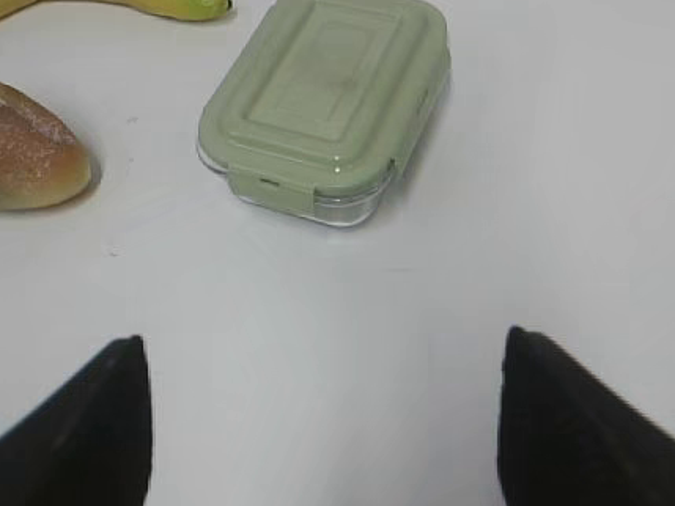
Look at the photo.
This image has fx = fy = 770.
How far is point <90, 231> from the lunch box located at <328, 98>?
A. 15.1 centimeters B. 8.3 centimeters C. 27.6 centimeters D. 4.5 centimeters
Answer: A
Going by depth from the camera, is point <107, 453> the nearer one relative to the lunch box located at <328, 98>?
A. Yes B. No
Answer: A
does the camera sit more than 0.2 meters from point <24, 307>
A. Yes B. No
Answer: A
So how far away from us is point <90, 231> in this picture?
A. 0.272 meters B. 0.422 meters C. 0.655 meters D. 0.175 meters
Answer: B
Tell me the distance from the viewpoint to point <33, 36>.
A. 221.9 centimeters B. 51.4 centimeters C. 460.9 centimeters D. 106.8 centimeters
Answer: B
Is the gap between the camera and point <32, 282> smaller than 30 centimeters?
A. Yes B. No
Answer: B
